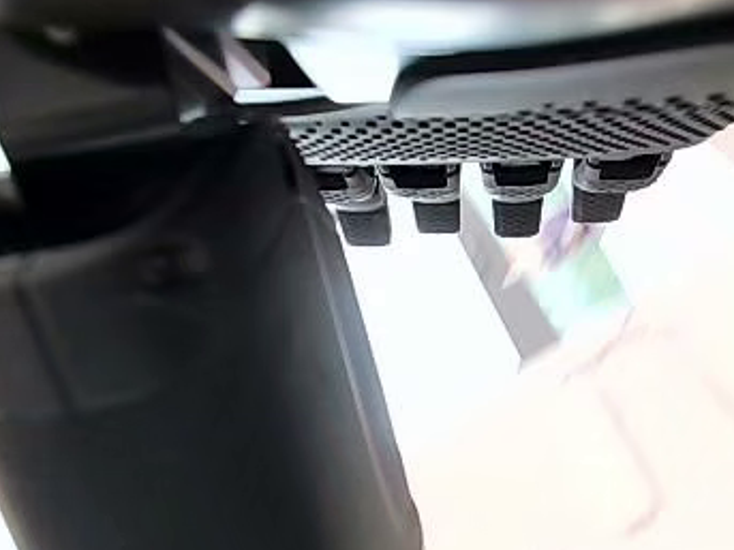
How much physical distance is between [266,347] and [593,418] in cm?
85.5

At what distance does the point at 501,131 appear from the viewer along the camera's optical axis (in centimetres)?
8.0

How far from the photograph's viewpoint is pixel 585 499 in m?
0.768

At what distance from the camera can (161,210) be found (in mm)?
53

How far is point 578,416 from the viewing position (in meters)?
0.846

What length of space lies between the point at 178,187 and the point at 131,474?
0.076 feet

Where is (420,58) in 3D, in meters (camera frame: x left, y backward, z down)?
(-0.005, -0.059, -0.019)

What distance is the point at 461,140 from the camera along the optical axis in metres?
0.083

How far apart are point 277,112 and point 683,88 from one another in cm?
4.2

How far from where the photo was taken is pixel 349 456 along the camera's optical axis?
0.063 metres

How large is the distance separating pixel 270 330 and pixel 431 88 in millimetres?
29

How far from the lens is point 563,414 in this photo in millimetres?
864

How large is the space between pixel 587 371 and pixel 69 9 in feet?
2.970

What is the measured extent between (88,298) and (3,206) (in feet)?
0.037

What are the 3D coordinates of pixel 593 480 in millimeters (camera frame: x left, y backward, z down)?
(-288, -776, 263)

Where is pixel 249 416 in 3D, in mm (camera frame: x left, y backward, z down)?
(10, -55, 12)

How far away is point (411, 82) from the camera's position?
0.211ft

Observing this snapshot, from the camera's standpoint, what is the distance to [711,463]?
2.287 ft
